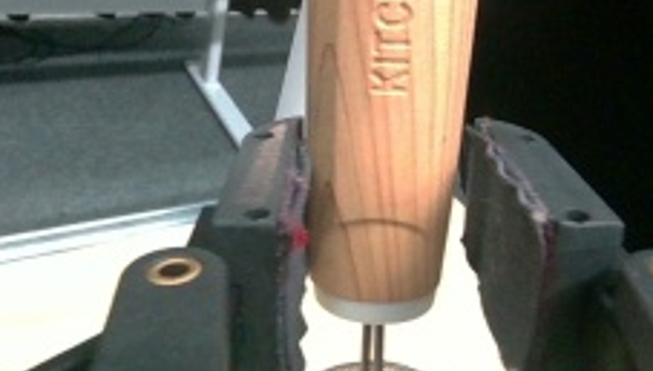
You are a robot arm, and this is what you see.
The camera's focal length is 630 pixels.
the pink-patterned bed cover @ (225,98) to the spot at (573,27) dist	Pink-patterned bed cover not found.
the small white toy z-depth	No small white toy in this image.
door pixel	Not in this picture.
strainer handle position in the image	(389,53)
